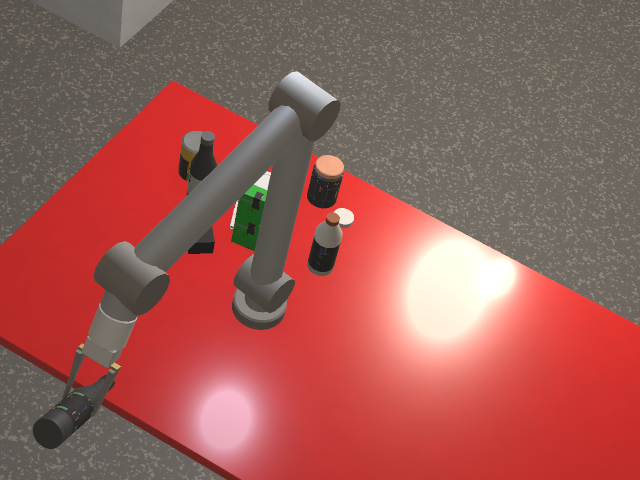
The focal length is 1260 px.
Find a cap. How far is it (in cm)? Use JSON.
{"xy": [345, 217], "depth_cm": 301.7}
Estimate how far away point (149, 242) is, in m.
2.224
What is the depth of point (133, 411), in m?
2.591
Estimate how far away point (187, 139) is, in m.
2.961
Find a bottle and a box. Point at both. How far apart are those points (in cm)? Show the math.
Bottle: pixel (325, 246), depth ≈ 282.7 cm
Box: pixel (249, 217), depth ≈ 284.4 cm
Gap across the image ≈ 18.3 cm
Depth gap = 284.4 - 282.7 = 1.7 cm
Straight-line distance = sqrt(gap across the image^2 + depth gap^2) = sqrt(18.3^2 + 1.7^2) = 18.4 cm
